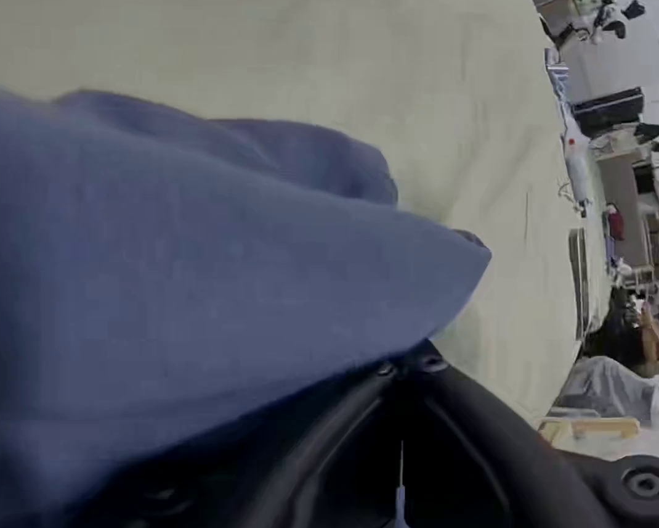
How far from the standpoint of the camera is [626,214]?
2.43m

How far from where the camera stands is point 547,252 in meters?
0.31

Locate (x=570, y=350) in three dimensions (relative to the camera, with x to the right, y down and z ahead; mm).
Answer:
(284, 122, 358)

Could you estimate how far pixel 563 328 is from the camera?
1.112ft

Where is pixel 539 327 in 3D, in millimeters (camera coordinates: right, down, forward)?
(182, 65, 276)

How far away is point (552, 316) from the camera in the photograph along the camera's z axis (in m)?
0.31

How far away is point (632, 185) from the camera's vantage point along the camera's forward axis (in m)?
2.36

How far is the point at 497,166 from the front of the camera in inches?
9.19

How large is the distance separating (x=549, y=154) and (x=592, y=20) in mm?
3964

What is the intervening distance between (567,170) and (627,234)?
10.033ft

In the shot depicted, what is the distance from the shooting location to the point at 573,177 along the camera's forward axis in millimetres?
469

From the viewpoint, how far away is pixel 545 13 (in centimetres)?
276.7

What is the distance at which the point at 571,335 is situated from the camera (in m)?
0.37

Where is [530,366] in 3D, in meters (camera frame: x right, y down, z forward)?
(0.160, 0.093, 0.255)

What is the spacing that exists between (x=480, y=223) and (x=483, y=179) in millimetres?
33
